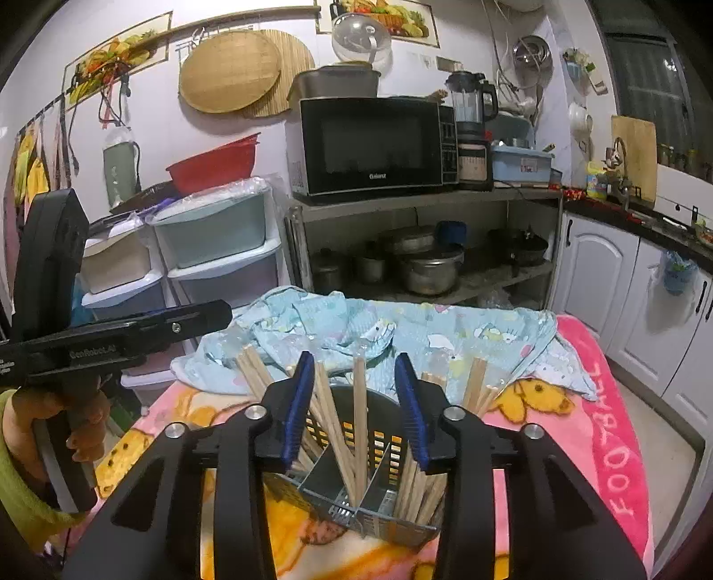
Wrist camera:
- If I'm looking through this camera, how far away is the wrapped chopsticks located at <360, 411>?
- ~7.6 inches
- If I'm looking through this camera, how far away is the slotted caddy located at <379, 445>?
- ~8.6 inches
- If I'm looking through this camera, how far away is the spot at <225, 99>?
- ~27.2 inches
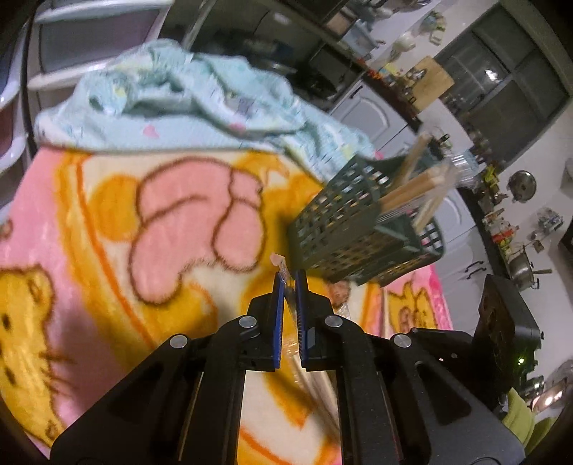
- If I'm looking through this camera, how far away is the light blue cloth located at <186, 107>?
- ~9.4 inches
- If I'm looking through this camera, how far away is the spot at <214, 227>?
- ~8.0 inches
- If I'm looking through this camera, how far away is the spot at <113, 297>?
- ~4.8 inches
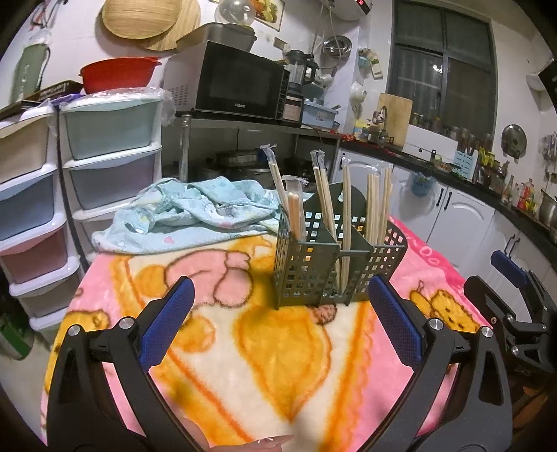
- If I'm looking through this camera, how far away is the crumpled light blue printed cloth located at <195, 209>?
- ~16.4 inches
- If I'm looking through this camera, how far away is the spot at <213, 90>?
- ~23.5 inches
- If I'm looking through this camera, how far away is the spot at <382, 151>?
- ~50.4 inches
